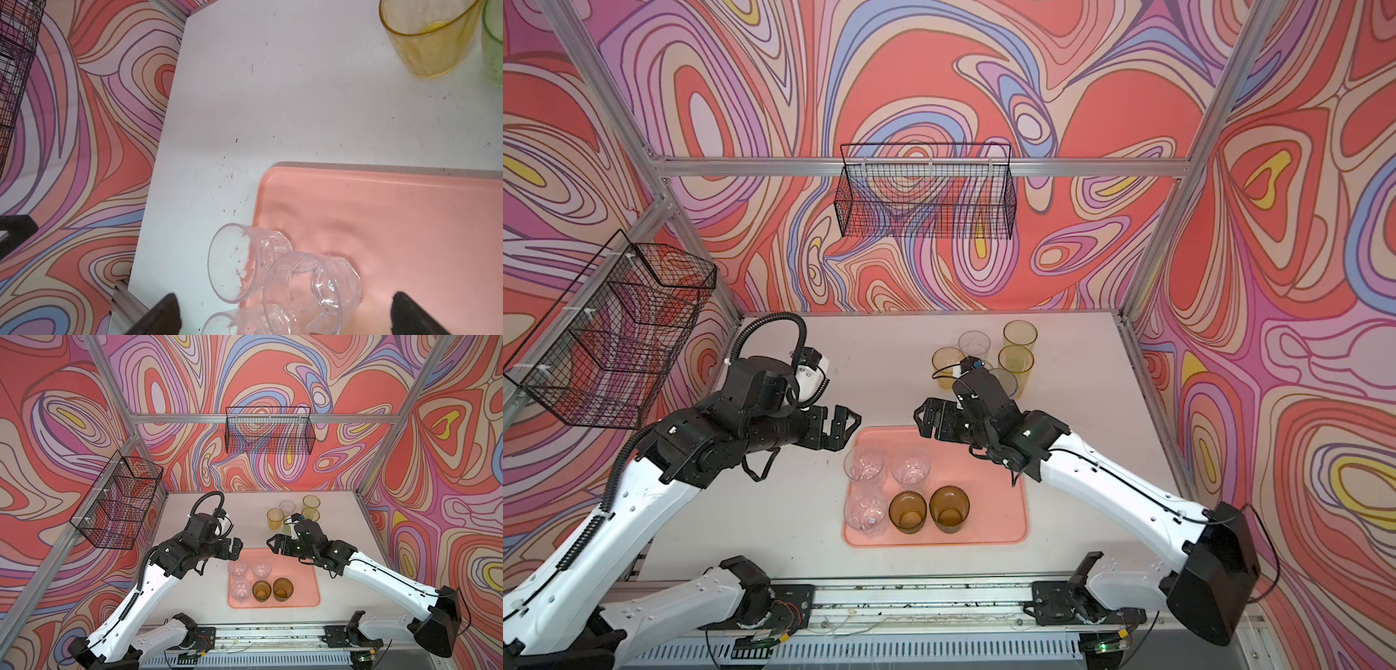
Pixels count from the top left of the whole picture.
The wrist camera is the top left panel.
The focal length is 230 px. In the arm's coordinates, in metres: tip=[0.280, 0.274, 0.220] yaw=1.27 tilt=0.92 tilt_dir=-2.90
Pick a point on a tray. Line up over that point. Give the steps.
Tray: pixel (465, 236)
Going straight down, the gripper lands at: (388, 270)
Offset right in the picture ≈ 0.074 m
Offset up in the picture ≈ 0.034 m
Picture right, in the arm's axes = (cos(yaw), sin(yaw)) = (cos(1.27), sin(1.27)) = (0.296, 0.955)
Picture up, in the arm's axes = (-sin(yaw), cos(yaw)) = (-0.955, 0.296)
Move = offset right × picture right + offset up × picture up = 0.074 × (0.296, 0.955) + 0.034 × (-0.955, 0.296) = (-0.011, 0.081) m
New position = tip + move = (0.280, 0.274) + (-0.011, 0.081) = (0.269, 0.355) m
Length of the move = √((-0.011)² + 0.081²) = 0.082 m
Lined up already (within 0.02 m)? 0.082 ≥ 0.02, so no
